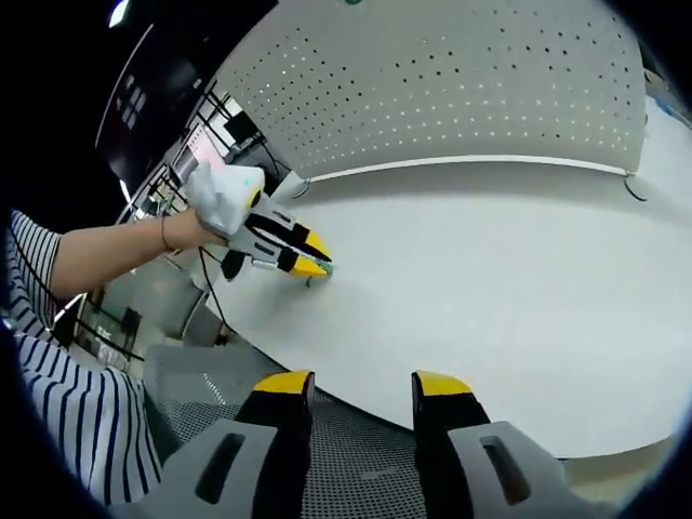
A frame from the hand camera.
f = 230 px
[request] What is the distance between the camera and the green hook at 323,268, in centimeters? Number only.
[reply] 30.6
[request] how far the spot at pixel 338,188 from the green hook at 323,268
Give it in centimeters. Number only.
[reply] 21.3
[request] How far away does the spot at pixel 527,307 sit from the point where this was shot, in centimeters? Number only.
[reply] 16.9
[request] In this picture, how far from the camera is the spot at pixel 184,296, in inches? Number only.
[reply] 51.6
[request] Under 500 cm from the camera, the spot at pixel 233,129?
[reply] Yes
